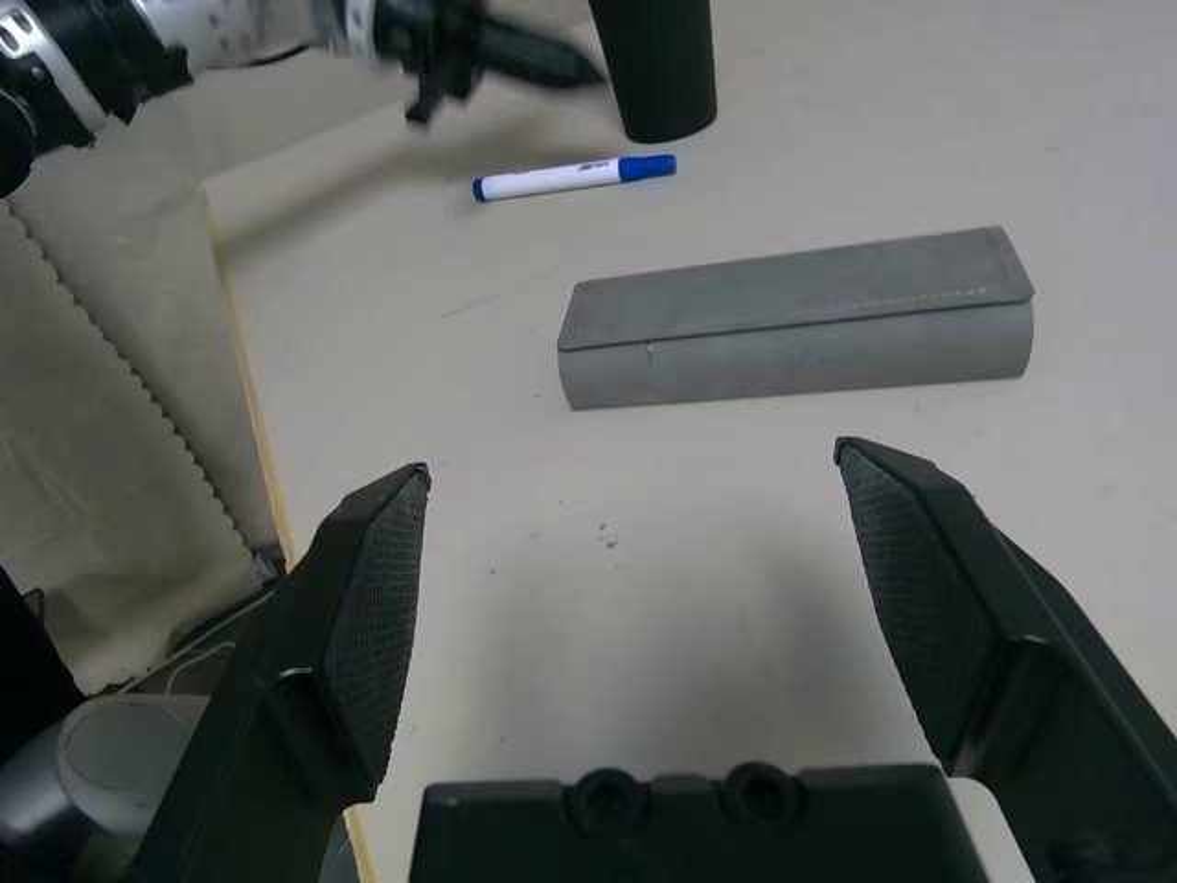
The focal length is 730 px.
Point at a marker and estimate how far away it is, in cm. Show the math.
Pixel: (622, 170)
Edges: (473, 191), (675, 162)
Size in the image = sqrt((675 - 473)^2 + (191 - 162)^2) = 204 px
Real size ≈ 11.6 cm
Depth = focal length * real size / size in the image = 730 * 11.6 / 204 = 41.5 cm
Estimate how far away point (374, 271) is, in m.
0.384
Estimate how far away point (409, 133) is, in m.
0.541
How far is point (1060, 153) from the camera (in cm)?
32.4
